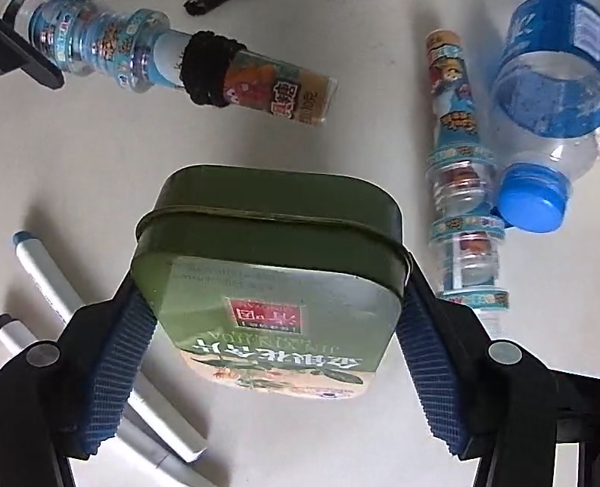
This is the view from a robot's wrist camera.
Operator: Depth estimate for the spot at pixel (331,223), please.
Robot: approximately 3.8 in
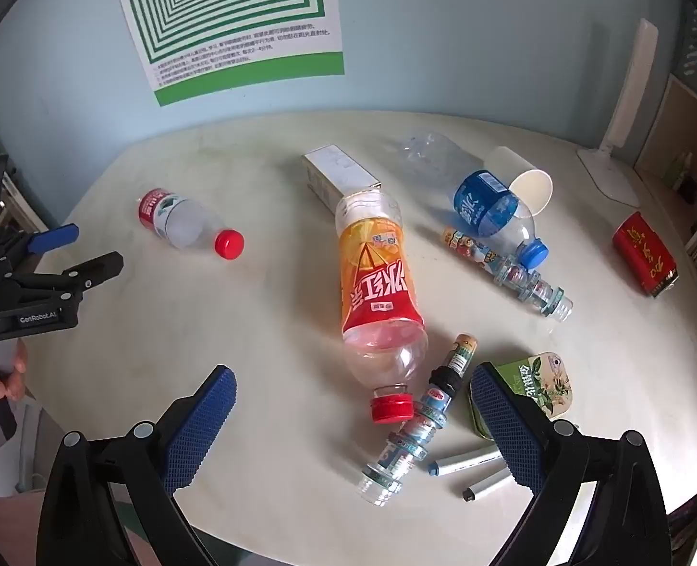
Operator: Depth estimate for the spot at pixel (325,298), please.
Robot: approximately 12.2 in
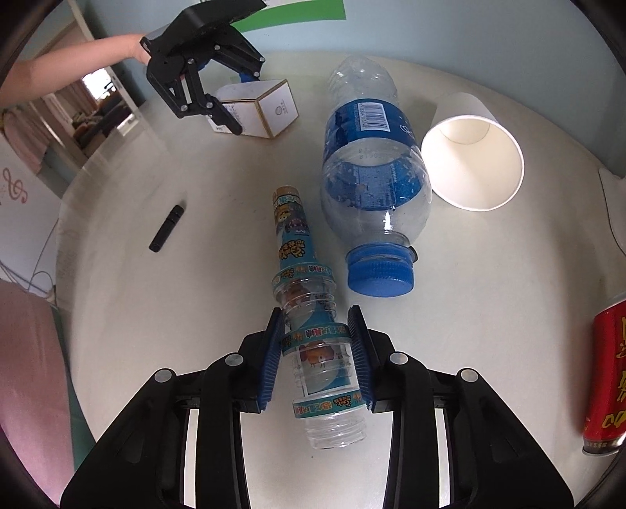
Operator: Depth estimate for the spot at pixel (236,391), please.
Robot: approximately 2.6 in
